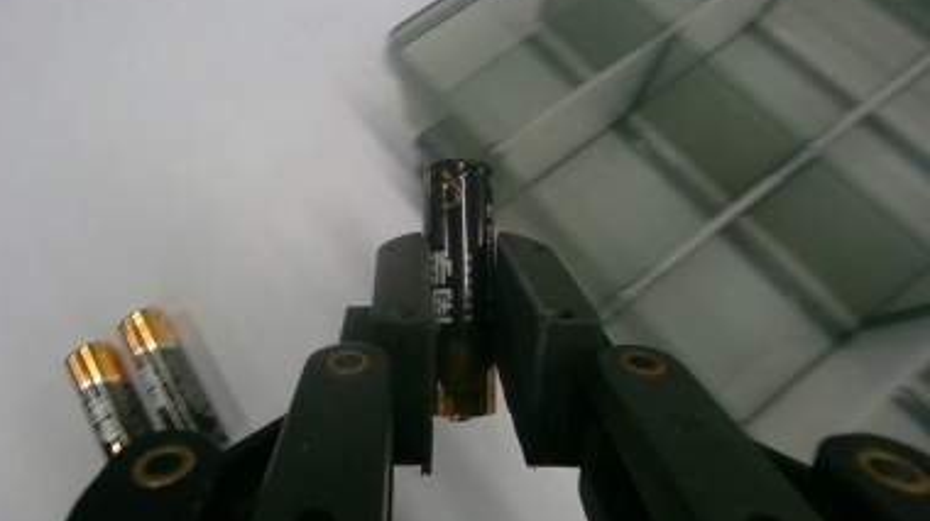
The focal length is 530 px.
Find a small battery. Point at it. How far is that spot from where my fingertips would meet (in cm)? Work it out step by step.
Where the fingertips would meet: pixel (452, 287), depth: about 11.2 cm
Small battery: pixel (167, 380), depth: about 15.5 cm
Ahead = object depth - fingertip depth = 15.5 - 11.2 = 4.3 cm
Right of the fingertips: about -8.0 cm
Down from the fingertips: about 3.0 cm
Distance = sqrt(ahead^2 + right^2 + down^2) = sqrt(4.3^2 + (-8.0)^2 + 3.0^2) = 9.6 cm
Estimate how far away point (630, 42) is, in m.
0.17
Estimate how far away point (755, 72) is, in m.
0.18
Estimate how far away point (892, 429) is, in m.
0.15
